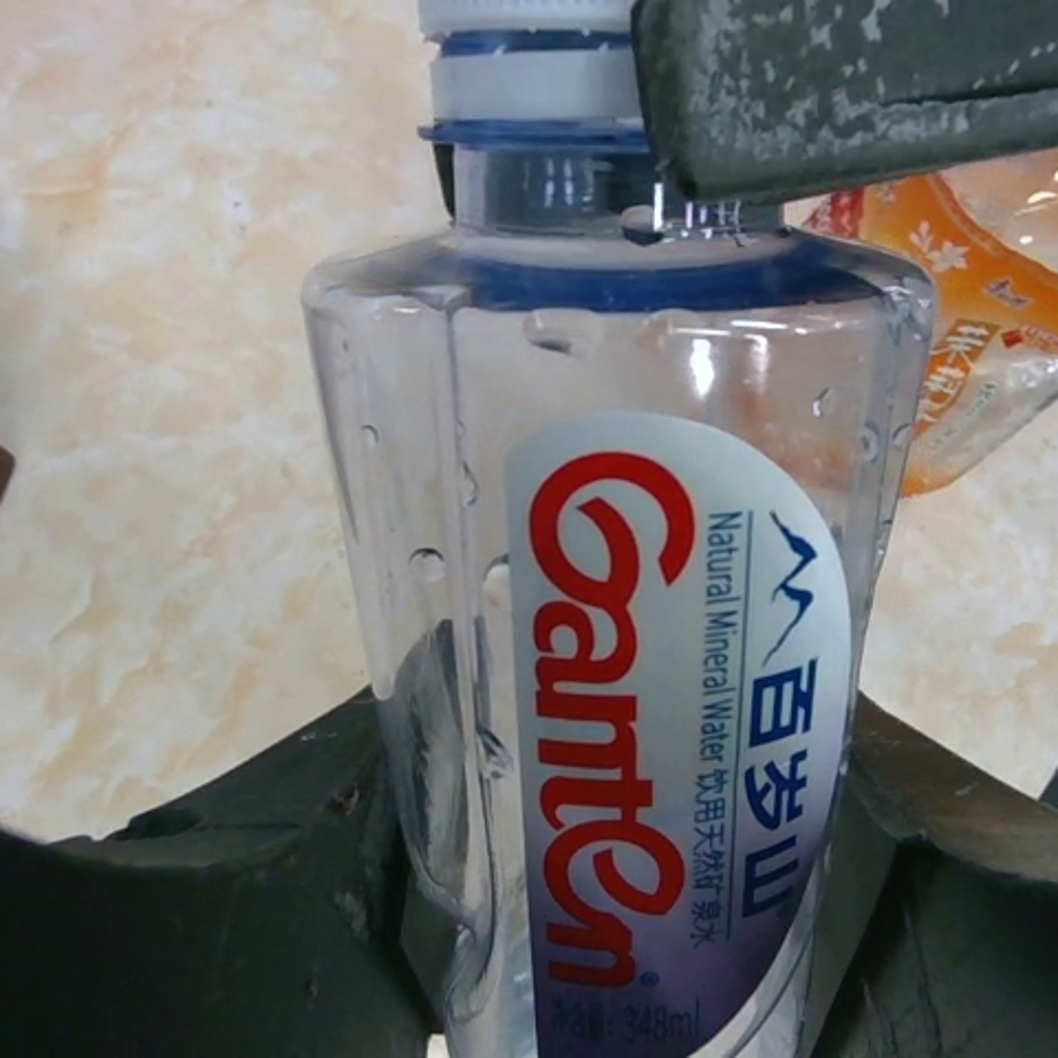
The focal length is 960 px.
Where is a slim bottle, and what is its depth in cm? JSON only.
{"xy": [618, 364], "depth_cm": 6.4}
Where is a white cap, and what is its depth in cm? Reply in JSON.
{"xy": [571, 82], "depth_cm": 6.4}
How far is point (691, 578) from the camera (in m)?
0.069
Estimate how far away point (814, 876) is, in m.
0.087
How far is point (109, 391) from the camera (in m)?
0.353
